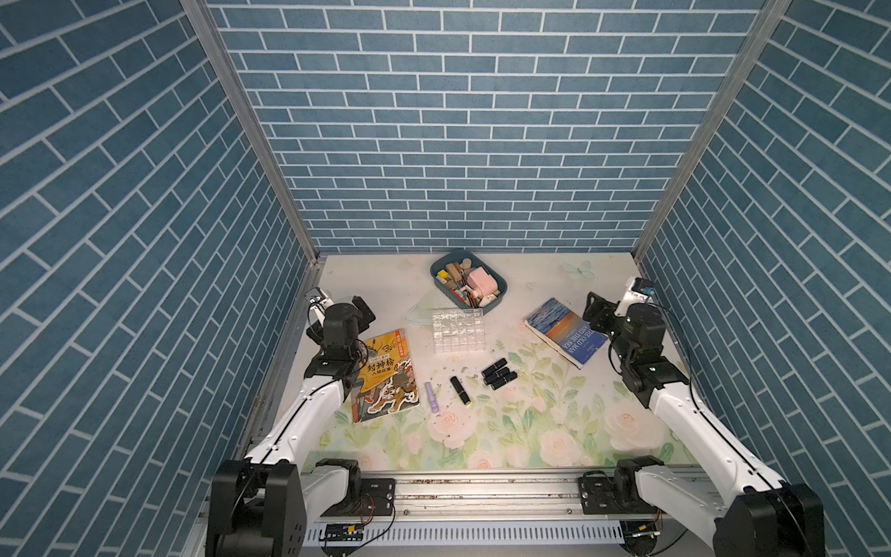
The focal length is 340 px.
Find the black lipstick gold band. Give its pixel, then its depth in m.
(465, 397), 0.897 m
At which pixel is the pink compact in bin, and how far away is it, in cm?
(479, 279), 106.8 cm
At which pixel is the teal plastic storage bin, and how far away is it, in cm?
(464, 277), 111.7 cm
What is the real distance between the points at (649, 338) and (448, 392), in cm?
51.7
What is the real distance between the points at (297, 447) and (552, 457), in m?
0.597
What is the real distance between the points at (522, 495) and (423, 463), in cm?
23.5
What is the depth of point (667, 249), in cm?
111.2
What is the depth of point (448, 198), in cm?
109.0
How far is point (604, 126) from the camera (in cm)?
91.5
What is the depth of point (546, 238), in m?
1.221
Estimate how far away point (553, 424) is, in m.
0.860
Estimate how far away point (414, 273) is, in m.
1.181
